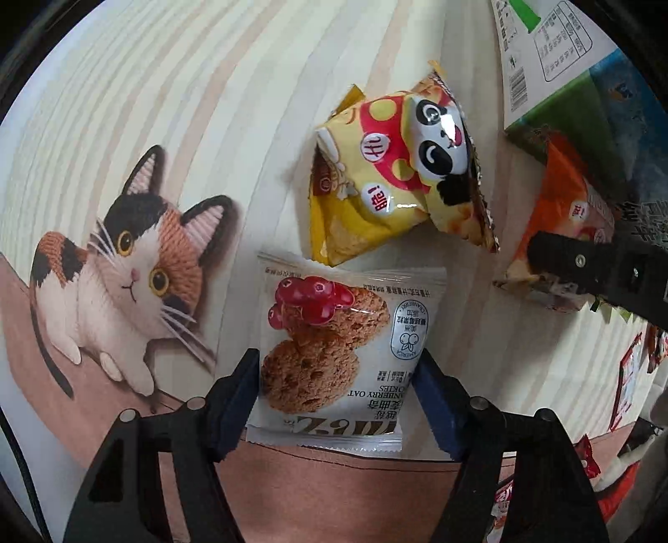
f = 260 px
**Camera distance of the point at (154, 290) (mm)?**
about 138 millimetres

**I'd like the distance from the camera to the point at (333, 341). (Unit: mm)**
about 93 millimetres

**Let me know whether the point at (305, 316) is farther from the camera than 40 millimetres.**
yes

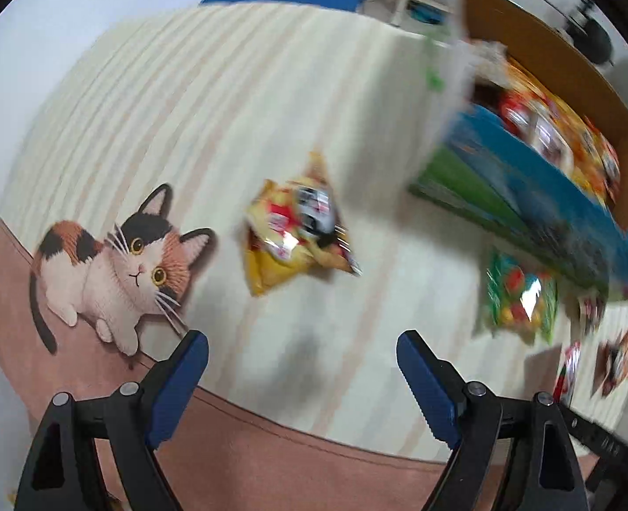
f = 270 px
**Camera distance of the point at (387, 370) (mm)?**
about 204 millimetres

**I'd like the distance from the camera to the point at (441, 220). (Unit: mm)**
about 222 millimetres

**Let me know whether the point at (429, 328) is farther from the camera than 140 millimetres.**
yes

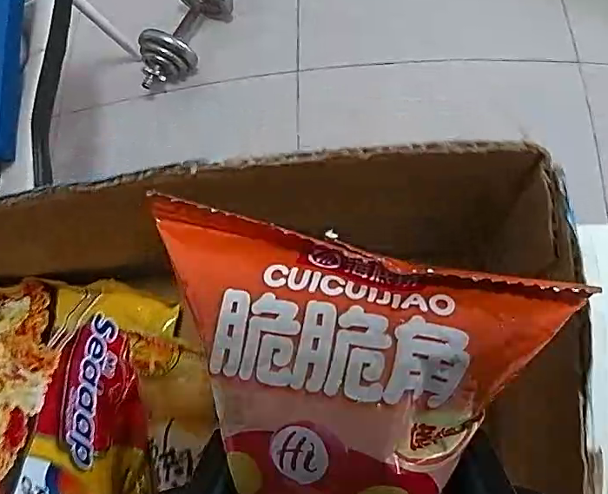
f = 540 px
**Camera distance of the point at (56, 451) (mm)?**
about 207 millimetres

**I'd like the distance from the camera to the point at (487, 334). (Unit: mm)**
about 82 millimetres

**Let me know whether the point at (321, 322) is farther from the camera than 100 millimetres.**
no

